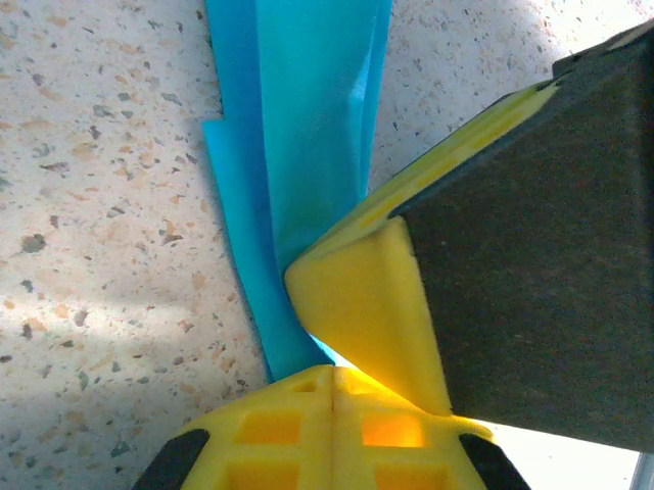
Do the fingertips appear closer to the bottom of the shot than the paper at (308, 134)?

Yes.

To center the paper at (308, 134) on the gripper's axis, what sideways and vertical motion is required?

The gripper should go 0.3 inches to the left and 2.1 inches up.

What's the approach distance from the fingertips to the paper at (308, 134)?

1.3 inches along the approach axis.

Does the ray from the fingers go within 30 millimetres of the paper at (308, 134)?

No.

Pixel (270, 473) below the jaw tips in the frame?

Yes.

